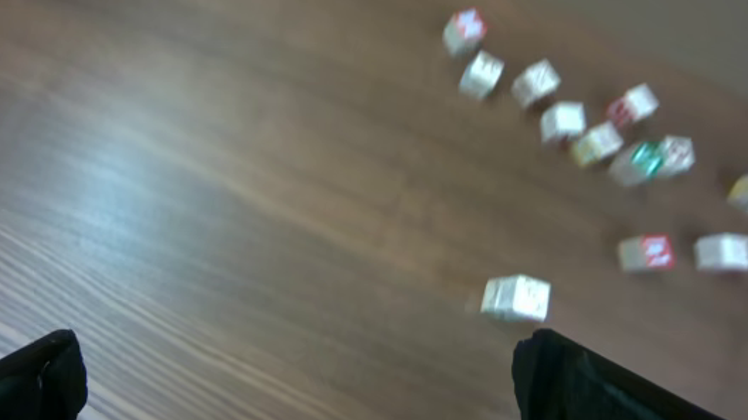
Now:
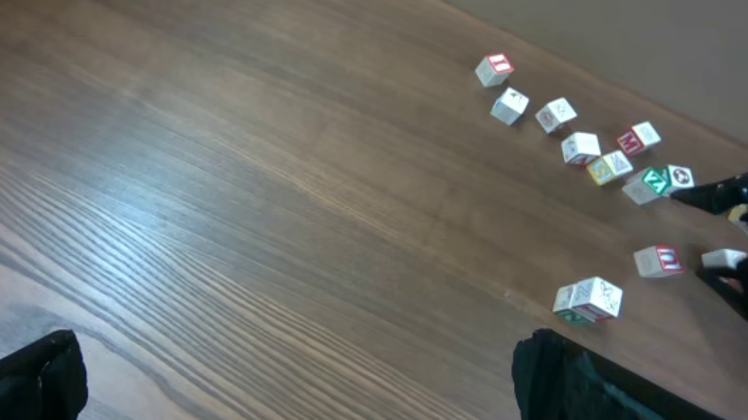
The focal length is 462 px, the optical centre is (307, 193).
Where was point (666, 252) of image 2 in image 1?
[655, 242]
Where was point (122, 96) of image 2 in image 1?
[24, 90]
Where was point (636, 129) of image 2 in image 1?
[631, 94]
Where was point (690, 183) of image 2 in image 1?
[689, 157]
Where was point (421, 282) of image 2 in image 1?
[372, 291]
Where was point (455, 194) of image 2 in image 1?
[415, 185]
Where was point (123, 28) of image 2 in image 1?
[24, 6]
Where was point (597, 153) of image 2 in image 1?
[581, 128]
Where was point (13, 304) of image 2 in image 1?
out of view
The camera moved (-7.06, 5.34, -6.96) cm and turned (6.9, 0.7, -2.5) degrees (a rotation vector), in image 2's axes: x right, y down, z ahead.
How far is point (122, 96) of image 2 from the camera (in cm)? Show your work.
Match in image 1: (24, 90)
Lens distortion: small
Without the rotation = (24, 90) rotated by (-6.9, -0.7, 2.5) degrees = (26, 134)
Shift in x = 26 - 122 = -96 px
Pixels from centre = 26 - 307 = -281 px
Depth = (focal length · move right - pixels from centre · move ahead) / shift = (462 · (-7.06) - (-281) · (-6.96)) / (-96) = (-3261.72 - 1955.76) / (-96) = -5217.48 / (-96) = 54.3 cm
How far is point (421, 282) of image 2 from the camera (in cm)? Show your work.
Match in image 1: (372, 291)
Lens distortion: small
Without the rotation = (372, 291) rotated by (-6.9, -0.7, 2.5) degrees = (363, 353)
Shift in y = 353 - 282 = 71 px
Pixels from centre = 353 - 193 = 160 px
Depth = (focal length · move down - pixels from centre · move ahead) / shift = (462 · 5.34 - 160 · (-6.96)) / 71 = (2467.08 - (-1113.6)) / 71 = 3580.68 / 71 = 50.4 cm
